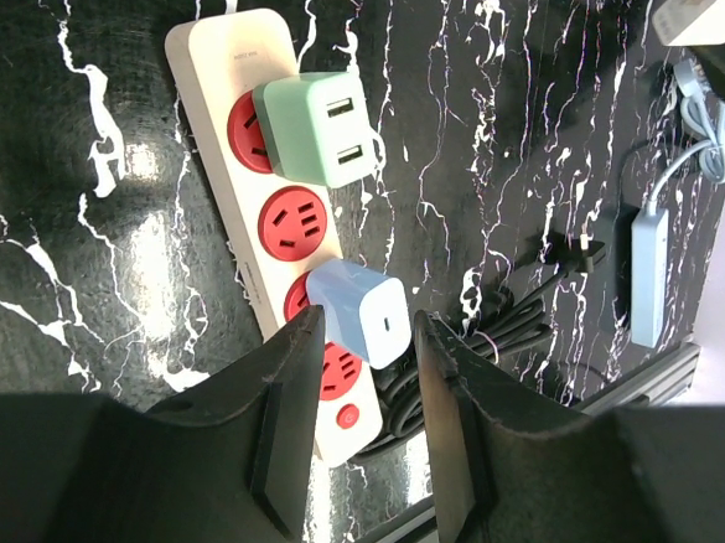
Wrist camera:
1. Using camera axes x right, y down, z forward, what displacement in meters would take the gripper's fingertips to the green adapter?
(-0.021, -0.070, 0.023)
2. Measured from the gripper fingertips, where does the plug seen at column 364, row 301 sit? Use meters and the camera axes x right, y down, z forward, and give x, y, z.
(-0.003, 0.001, 0.064)
